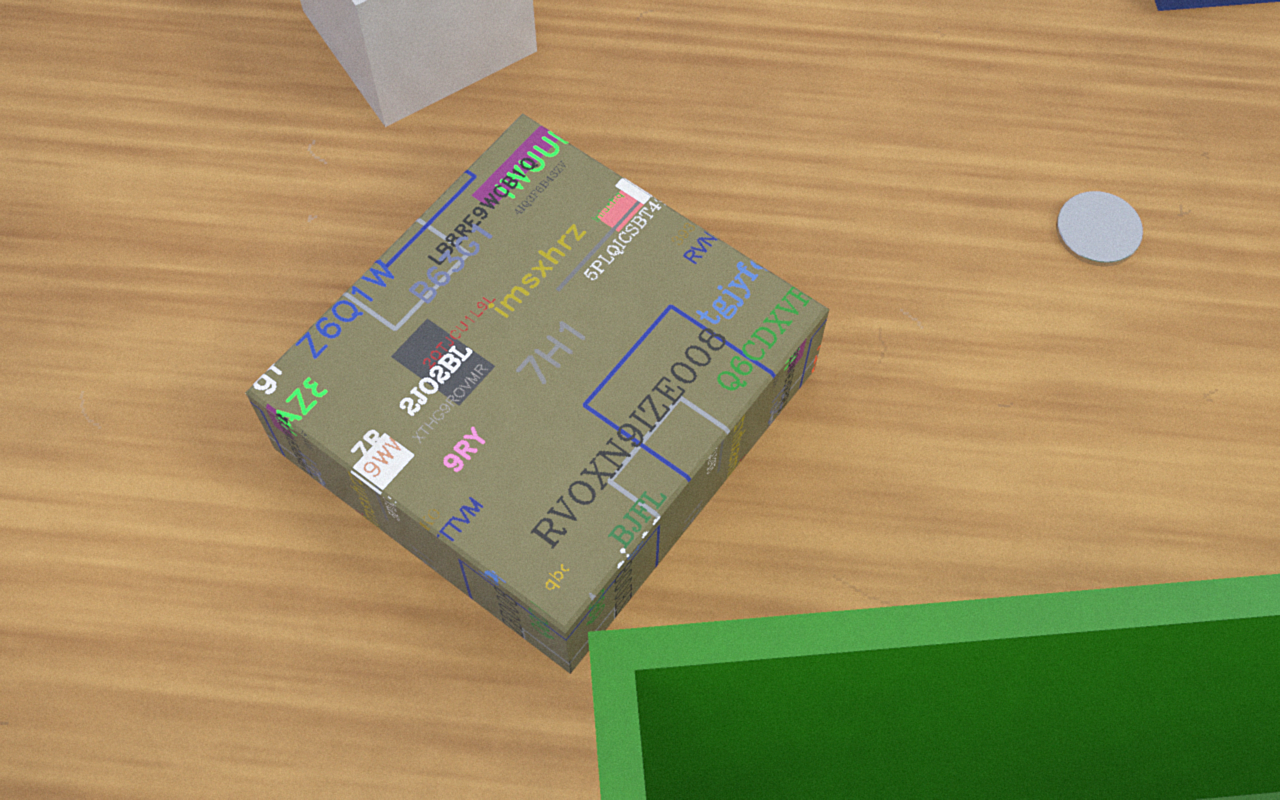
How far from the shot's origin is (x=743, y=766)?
210 mm

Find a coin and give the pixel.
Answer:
[1099, 228]

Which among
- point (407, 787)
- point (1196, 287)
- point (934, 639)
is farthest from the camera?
point (1196, 287)

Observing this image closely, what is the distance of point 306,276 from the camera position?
32.3 cm

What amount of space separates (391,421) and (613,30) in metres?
0.13

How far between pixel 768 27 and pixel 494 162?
9.0 cm

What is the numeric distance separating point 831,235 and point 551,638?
116mm

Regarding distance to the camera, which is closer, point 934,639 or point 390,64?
point 934,639

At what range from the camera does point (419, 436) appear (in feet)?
0.90

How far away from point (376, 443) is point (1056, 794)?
137mm

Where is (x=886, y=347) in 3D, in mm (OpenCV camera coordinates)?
(53, -11, 316)

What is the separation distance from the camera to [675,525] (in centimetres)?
28.5

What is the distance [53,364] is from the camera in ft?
1.02

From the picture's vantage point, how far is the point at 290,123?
0.34 meters

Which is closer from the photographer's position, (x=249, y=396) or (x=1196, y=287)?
(x=249, y=396)

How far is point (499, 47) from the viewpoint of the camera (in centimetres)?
34.2

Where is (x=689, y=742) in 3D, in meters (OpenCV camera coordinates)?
(0.007, 0.045, 0.194)

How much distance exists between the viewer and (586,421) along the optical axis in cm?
27.7
